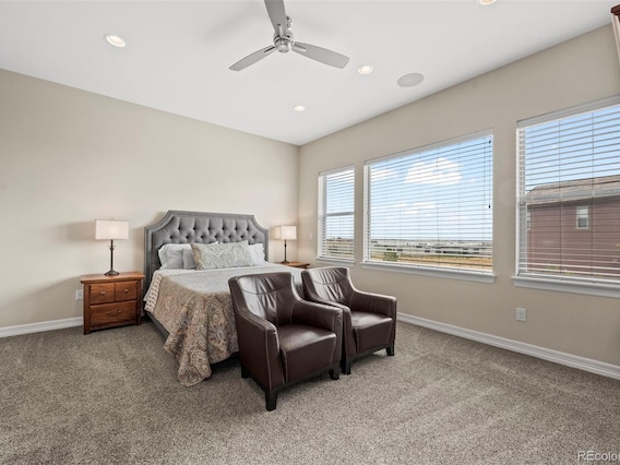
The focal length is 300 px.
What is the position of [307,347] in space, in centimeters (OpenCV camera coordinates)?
(-2, 84, 218)

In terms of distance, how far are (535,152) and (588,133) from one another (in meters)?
0.40

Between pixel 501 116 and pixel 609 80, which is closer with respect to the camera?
pixel 609 80

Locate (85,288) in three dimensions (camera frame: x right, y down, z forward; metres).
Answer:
(-2.58, 0.65, 3.33)

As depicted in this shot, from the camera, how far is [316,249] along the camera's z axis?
18.2 ft

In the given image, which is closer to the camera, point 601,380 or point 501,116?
point 601,380

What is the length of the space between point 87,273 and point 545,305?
16.8ft

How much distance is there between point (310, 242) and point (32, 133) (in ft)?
13.8

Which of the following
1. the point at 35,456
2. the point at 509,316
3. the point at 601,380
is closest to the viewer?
the point at 35,456

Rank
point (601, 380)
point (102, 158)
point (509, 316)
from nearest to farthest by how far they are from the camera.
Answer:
point (601, 380)
point (509, 316)
point (102, 158)

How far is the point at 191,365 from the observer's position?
235cm

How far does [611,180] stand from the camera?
2.61 m

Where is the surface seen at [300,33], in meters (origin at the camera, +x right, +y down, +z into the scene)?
(-0.09, -1.76, 2.64)

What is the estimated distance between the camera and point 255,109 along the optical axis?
13.8 ft

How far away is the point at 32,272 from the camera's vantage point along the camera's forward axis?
336 cm

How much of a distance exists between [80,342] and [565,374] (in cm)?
465

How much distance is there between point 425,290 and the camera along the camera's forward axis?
152 inches

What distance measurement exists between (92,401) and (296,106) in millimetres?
3832

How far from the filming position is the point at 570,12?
2.45 meters

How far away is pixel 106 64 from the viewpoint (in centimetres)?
307

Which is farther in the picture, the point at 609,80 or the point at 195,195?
the point at 195,195

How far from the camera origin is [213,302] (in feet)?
8.22

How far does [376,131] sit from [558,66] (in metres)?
2.10
